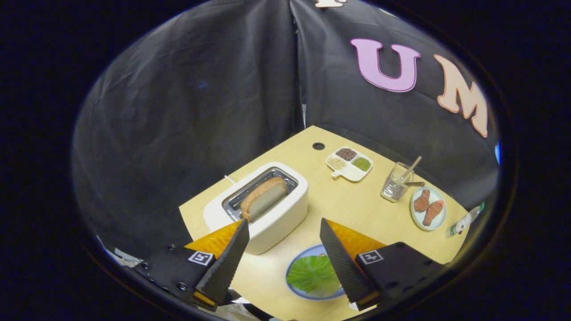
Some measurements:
Need the farther of the spot at (175, 138) and the spot at (361, 133) from the camera. spot at (361, 133)
Please verify whether the lens is less than 20 cm from the spot at (382, 122). Write 1 for yes and 0 for no. 0
does the spot at (283, 171) sit closer to the lens than the spot at (349, 172) does
Write 1 for yes and 0 for no. 1
